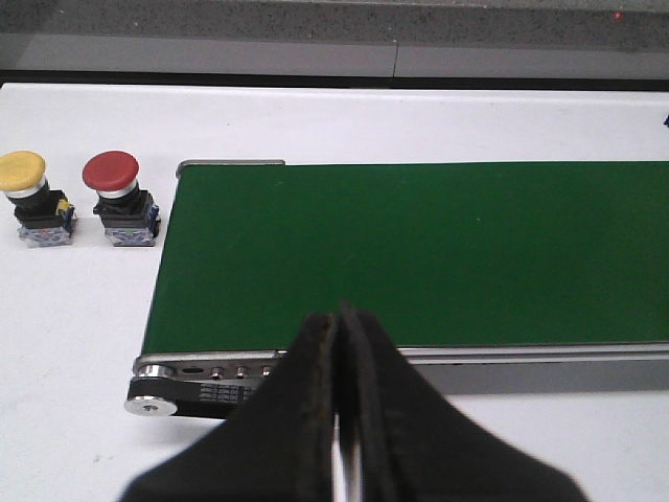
### Is the spare red-capped button @ (118, 196) nearer to the camera than pixel (320, 343), or the other way round?
pixel (320, 343)

### How far away from the viewer does pixel (125, 245) sit?
16.4 in

### how far away is the spare yellow-capped button @ (32, 196) from the camera in this shot
14.7 in

### Looking at this photo, is pixel (210, 155) farther from the camera than the white tabletop @ (63, 335)? (yes/no)
yes

### I'm trying to tell which is farther from the camera, pixel (19, 374) or pixel (32, 71).
pixel (32, 71)

### Of the two, pixel (197, 222) and pixel (586, 50), which one is farther back?
pixel (586, 50)

